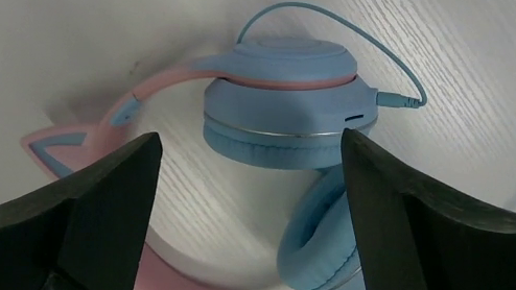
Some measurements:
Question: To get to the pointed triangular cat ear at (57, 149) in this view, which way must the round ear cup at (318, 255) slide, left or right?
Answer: left

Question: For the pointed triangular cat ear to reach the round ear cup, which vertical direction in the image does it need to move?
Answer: down

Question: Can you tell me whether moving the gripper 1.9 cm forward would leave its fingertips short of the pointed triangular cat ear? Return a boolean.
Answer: true

